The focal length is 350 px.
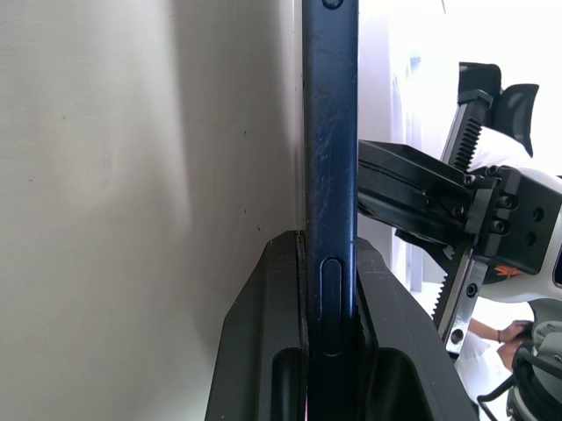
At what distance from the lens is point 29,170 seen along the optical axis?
0.065 metres

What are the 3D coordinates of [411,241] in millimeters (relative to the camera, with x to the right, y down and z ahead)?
(60, 14, 160)

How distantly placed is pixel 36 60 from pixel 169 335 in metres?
0.067

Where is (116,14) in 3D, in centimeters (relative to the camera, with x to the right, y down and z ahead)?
(-3.7, -4.4, 7.6)

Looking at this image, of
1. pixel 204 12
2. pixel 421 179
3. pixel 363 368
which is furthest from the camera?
pixel 421 179

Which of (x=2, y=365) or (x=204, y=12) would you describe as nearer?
(x=2, y=365)

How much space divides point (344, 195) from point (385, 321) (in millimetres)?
24

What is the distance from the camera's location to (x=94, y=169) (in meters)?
0.074

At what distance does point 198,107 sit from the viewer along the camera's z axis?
94 mm

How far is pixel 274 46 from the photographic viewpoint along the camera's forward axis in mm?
114

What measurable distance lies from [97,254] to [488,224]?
13.4cm

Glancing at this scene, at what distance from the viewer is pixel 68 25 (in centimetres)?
6.8

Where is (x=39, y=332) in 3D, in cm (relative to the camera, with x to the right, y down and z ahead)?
(-4.8, 2.4, 6.8)

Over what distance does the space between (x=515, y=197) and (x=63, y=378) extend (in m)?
0.153

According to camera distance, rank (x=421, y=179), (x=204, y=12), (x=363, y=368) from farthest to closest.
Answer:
(x=421, y=179) → (x=204, y=12) → (x=363, y=368)

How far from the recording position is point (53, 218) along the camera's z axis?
69mm

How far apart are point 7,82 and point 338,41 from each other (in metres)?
0.060

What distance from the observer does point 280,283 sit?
0.233ft

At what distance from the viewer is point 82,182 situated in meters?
0.072

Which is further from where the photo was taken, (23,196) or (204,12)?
(204,12)

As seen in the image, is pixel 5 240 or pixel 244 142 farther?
pixel 244 142

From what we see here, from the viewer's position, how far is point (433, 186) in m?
0.135

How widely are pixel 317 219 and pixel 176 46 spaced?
61mm
